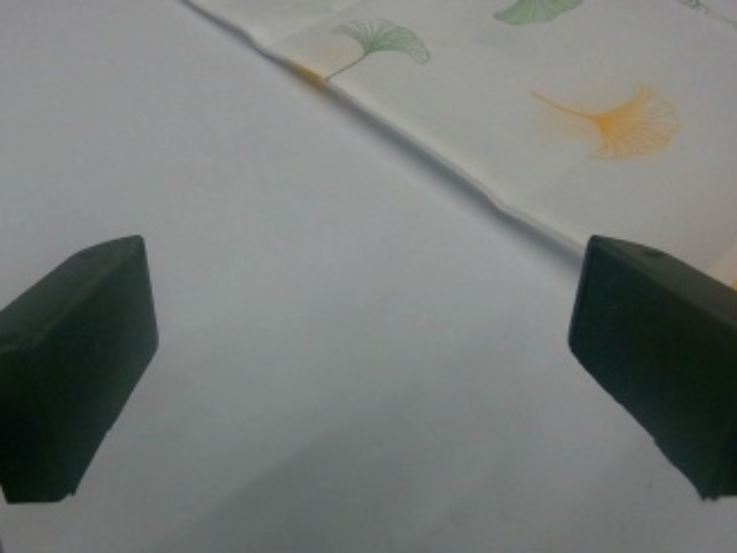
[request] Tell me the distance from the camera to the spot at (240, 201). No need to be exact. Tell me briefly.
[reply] The spot at (240, 201) is at a depth of 8 inches.
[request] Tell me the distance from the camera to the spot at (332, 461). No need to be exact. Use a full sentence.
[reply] In this image, the depth of the spot at (332, 461) is roughly 5 inches.
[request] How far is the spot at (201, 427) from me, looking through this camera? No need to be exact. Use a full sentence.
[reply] From the lens, the spot at (201, 427) is about 5 inches away.
